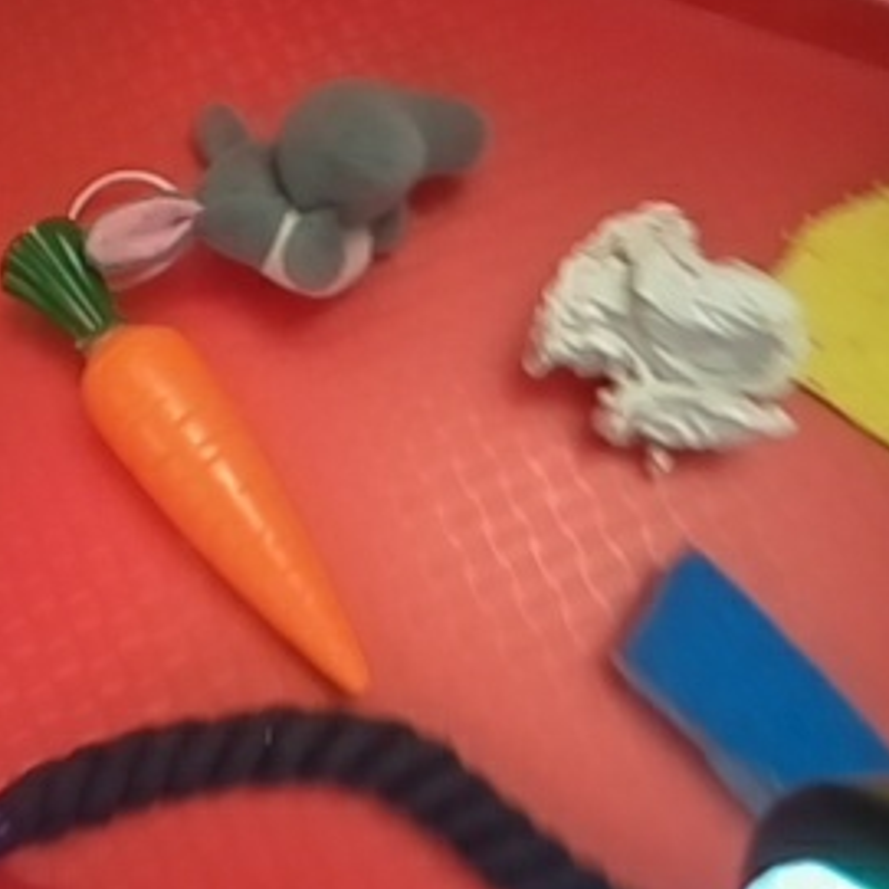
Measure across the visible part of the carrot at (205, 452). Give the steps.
Real span ≈ 2.4 cm
Edge pixels: (148, 492), (245, 425)
Apparent span = √((245 - 148)² + (492 - 425)²) = 118 px
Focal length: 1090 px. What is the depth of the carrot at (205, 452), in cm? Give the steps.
Distance = focal length × real span / apparent span = 1090 × 2.4 / 118 = 22.2 cm
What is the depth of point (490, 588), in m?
0.220
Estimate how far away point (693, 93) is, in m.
0.239
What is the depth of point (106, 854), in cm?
21.3
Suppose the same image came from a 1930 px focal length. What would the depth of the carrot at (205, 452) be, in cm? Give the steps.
Distance = focal length × real span / apparent span = 1930 × 2.4 / 118 = 39.3 cm
